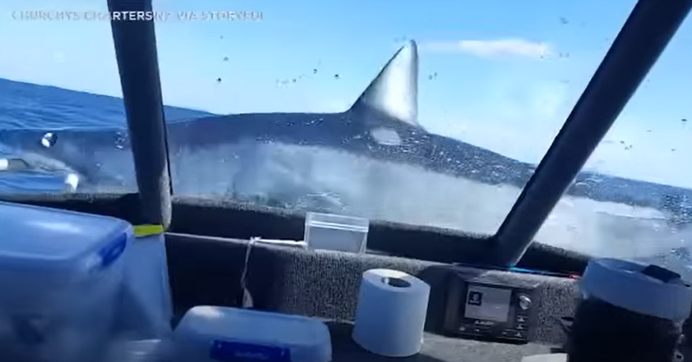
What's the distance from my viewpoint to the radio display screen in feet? ~5.5 ft
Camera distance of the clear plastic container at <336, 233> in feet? ~5.7 ft
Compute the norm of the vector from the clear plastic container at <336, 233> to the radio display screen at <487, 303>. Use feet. ~0.9 ft
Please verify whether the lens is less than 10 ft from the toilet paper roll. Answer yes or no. yes
